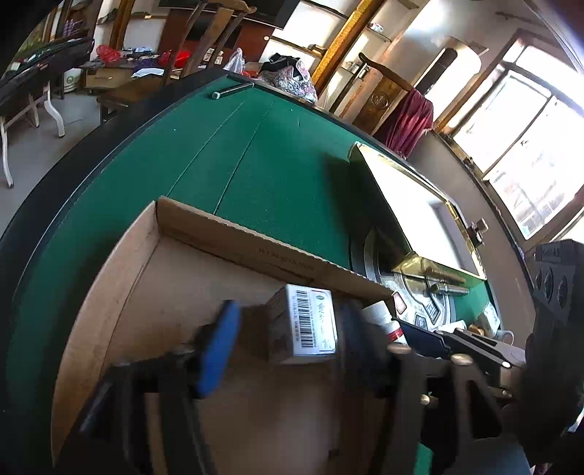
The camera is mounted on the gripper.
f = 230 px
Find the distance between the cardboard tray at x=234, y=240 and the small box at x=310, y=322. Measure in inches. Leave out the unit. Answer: 3
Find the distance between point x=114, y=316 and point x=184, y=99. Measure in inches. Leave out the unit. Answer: 13
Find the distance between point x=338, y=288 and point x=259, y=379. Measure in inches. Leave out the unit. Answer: 4
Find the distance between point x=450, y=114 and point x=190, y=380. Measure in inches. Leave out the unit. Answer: 88
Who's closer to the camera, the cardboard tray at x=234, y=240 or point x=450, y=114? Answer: cardboard tray at x=234, y=240
